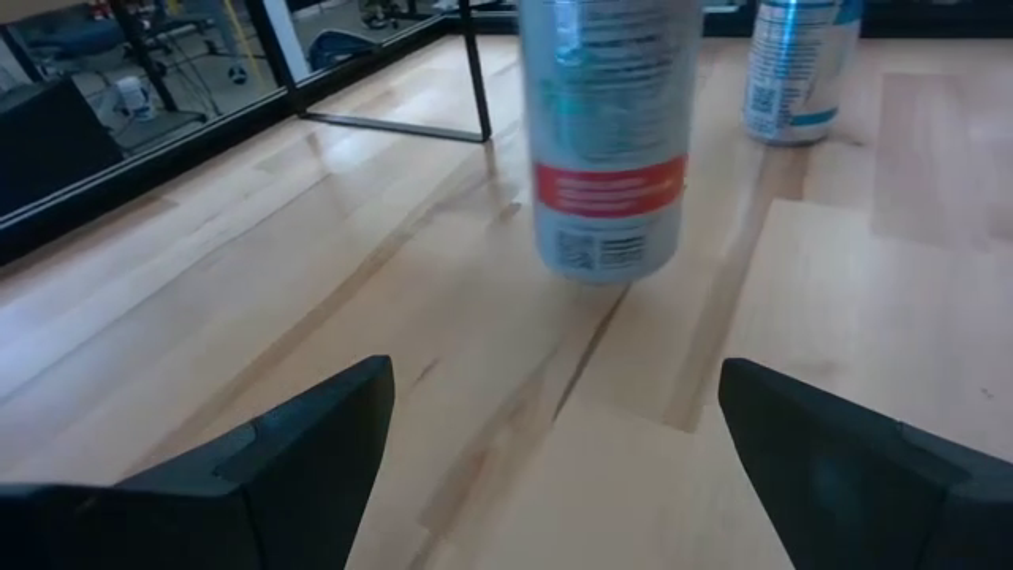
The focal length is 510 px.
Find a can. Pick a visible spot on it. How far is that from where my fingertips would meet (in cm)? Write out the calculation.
Where the fingertips would meet: pixel (558, 379), depth ≈ 11.0 cm
Can: pixel (610, 143), depth ≈ 17.6 cm
Forward = object depth - fingertip depth = 17.6 - 11.0 = 6.6 cm
Right of the fingertips ≈ 2.4 cm
Down from the fingertips ≈ -7.0 cm
Total distance = √(forward² + right² + down²) = √(6.6² + 2.4² + (-7.0)²) = 9.9 cm
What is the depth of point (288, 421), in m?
0.074
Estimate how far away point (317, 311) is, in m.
0.243
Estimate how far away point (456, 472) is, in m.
0.168
